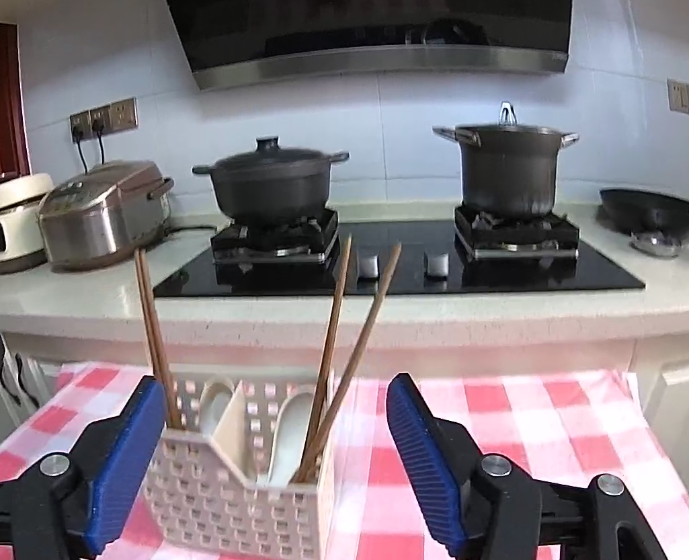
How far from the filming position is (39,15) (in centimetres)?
90.2

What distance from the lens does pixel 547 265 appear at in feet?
2.116

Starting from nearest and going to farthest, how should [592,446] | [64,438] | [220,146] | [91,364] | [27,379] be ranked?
[592,446]
[64,438]
[91,364]
[27,379]
[220,146]

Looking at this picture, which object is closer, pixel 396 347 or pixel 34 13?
pixel 396 347

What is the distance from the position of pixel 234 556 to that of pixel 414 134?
967 mm

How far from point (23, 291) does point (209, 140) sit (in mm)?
622

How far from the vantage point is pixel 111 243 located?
787 millimetres

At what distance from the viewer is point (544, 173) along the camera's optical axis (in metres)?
0.658

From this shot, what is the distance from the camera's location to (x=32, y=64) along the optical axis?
0.968 meters

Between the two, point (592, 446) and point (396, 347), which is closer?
point (592, 446)

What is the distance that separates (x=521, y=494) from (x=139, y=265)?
32.8 centimetres

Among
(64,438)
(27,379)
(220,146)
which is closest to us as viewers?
(64,438)

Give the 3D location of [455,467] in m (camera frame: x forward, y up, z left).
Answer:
(0.086, -0.042, -0.027)

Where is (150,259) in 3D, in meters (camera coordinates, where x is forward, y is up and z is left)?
(0.827, 0.046, 0.417)

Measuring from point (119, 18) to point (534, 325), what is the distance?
1.285 m

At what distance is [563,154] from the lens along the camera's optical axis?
3.185 feet

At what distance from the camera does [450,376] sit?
0.533 metres

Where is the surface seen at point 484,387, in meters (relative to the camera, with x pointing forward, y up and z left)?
(0.512, -0.138, -0.187)

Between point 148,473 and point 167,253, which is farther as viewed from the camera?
point 167,253

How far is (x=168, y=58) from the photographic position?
3.151 feet

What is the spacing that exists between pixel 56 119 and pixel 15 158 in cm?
21.1

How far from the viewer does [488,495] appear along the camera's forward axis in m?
0.079

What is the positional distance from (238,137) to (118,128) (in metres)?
0.383
